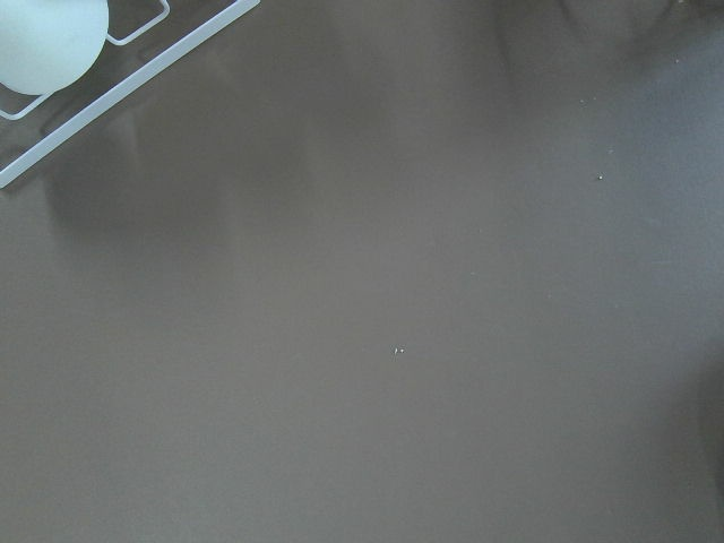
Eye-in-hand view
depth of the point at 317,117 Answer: It's roughly 35.7 cm from the lens.
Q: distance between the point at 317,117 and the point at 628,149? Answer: That's roughly 20.8 cm.
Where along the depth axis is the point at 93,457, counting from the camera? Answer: Depth: 35.5 cm.
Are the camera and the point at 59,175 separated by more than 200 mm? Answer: Yes.
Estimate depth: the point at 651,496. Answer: Roughly 33.9 cm from the viewpoint.
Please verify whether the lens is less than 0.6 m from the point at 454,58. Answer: Yes.
